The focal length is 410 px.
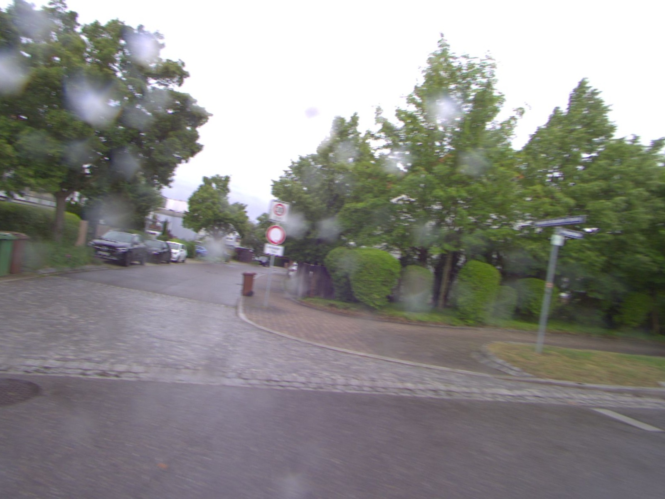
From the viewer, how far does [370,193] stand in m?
17.2

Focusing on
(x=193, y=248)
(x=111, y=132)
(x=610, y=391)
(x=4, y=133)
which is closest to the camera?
(x=610, y=391)

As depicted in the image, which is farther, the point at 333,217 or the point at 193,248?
the point at 193,248

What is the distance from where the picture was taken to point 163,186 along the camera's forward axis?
15.3 m

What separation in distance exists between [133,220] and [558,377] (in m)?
29.3

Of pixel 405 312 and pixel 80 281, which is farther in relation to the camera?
pixel 405 312

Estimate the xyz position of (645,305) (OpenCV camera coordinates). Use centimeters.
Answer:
(1168, 201, 1596)

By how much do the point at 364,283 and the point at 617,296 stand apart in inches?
404

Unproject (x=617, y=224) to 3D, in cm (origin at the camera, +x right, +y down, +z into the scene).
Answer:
(1007, -83, 1511)

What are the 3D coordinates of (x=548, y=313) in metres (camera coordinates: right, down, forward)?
(7.70, 2.21, 15.05)

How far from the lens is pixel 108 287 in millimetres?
11501

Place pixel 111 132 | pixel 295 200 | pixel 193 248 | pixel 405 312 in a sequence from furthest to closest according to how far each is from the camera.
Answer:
pixel 193 248, pixel 295 200, pixel 405 312, pixel 111 132

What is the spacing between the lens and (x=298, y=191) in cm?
1968

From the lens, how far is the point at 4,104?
10.9 m

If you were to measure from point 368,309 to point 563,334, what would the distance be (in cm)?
671

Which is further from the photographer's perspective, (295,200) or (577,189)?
(295,200)

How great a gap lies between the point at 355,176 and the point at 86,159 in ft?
33.8

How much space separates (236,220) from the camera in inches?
1702

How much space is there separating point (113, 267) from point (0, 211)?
5023 mm

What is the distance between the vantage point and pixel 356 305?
15.4m

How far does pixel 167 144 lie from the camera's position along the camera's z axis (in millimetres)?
13950

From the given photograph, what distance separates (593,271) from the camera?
603 inches

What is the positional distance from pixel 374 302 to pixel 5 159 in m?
11.4
